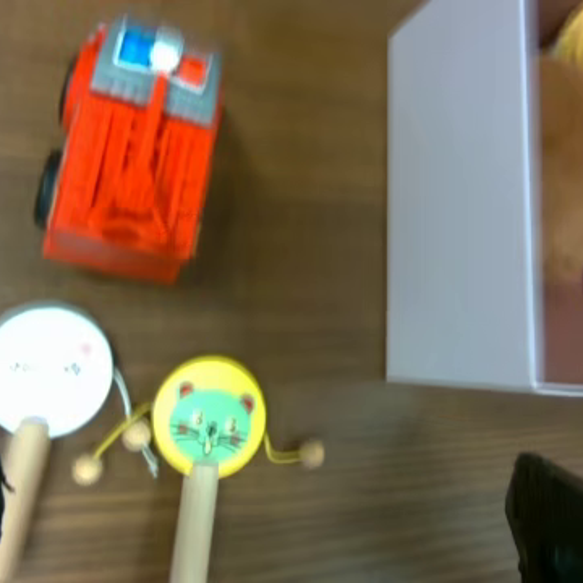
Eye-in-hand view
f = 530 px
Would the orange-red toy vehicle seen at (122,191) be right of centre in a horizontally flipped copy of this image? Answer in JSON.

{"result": "yes"}

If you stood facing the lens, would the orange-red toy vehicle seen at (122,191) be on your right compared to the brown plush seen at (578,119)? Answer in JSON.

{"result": "yes"}

